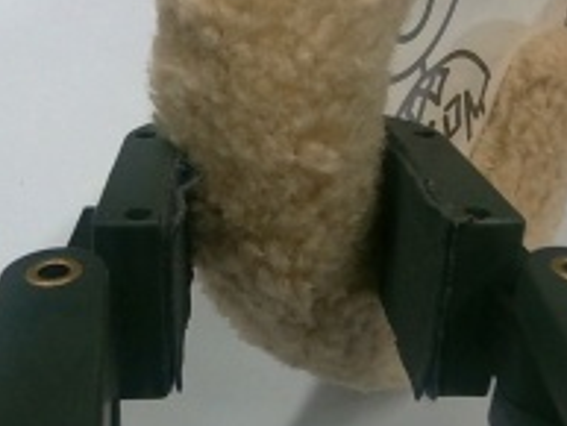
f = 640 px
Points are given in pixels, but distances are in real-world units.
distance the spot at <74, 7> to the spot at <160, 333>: 19.6 centimetres
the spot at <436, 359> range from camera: 8.2 centimetres
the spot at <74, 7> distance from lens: 23.8 centimetres
